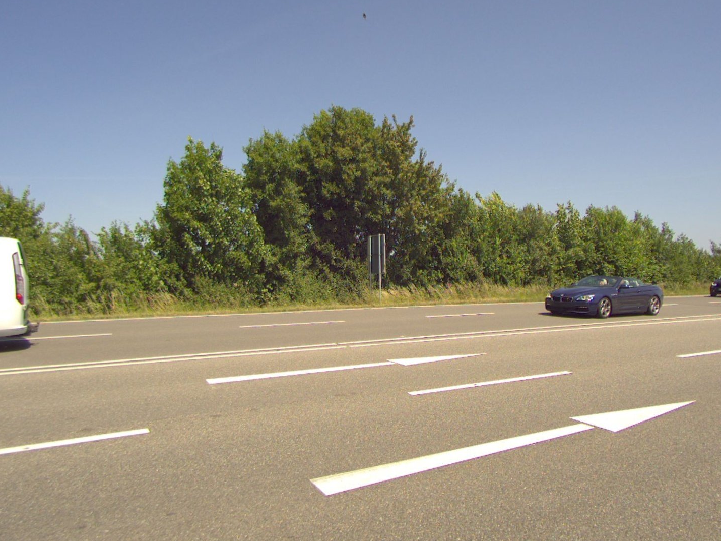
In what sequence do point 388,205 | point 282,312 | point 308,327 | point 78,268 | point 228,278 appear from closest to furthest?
point 78,268 → point 308,327 → point 282,312 → point 228,278 → point 388,205

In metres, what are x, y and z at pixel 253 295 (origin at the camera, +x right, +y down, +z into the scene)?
(-5.01, 1.12, 23.04)

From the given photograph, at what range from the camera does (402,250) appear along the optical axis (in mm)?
25723

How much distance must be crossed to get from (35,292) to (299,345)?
472 centimetres

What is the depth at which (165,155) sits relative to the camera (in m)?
22.4

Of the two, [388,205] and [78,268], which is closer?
[78,268]

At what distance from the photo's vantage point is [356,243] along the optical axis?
1013 inches

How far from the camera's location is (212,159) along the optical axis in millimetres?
20849

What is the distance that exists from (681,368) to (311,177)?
18.7 metres

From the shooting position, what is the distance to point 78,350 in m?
8.58

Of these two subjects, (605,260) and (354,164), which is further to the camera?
(605,260)

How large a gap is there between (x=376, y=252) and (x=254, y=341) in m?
12.1

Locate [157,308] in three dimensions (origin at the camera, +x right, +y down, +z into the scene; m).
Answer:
(-6.82, 1.24, 16.43)

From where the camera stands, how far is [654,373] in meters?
7.40

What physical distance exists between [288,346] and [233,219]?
13509 millimetres

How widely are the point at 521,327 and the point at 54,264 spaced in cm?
1017

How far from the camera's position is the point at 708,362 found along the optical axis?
8.26 meters

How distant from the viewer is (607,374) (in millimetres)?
7146

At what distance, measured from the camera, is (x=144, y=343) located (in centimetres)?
923

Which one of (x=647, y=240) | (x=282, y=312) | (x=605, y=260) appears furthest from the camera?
(x=647, y=240)

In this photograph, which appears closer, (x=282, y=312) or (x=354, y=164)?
(x=282, y=312)

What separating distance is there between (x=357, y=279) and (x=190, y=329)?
1299 centimetres

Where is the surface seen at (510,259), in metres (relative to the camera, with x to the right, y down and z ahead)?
(8.89, -0.62, 29.84)
